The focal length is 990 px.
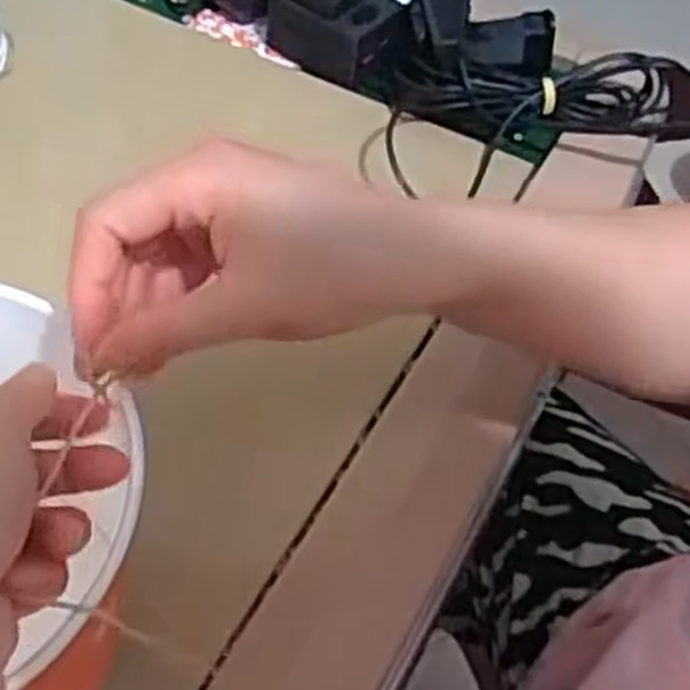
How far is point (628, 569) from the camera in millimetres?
606

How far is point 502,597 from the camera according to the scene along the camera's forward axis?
26.88 inches

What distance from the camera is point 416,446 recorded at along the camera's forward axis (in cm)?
50.0

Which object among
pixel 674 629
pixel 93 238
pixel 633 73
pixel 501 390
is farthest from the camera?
pixel 633 73

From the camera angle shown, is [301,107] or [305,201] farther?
[301,107]

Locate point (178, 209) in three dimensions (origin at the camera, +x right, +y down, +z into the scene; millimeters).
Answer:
(-51, -42, 297)

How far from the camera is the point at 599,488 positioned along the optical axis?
0.670 m

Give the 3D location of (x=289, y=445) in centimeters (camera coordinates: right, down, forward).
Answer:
(-3.0, 5.3, 53.6)

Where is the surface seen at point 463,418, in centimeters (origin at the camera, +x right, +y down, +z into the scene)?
(5.7, 3.5, 49.9)

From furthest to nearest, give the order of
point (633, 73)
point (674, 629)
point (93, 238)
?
point (633, 73) > point (674, 629) > point (93, 238)

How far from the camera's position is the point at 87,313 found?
30.5 centimetres

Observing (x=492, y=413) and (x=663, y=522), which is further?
(x=663, y=522)

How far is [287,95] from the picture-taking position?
65.2 cm

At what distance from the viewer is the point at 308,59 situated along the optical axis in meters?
0.648

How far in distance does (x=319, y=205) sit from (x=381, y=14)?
37.8 cm

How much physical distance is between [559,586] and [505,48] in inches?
13.58

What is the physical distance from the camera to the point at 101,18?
0.673m

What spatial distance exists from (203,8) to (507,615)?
1.517 feet

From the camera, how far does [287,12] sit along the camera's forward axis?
63.7cm

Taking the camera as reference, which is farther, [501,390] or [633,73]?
[633,73]

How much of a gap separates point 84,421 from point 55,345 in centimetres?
3.3

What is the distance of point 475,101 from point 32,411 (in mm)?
389
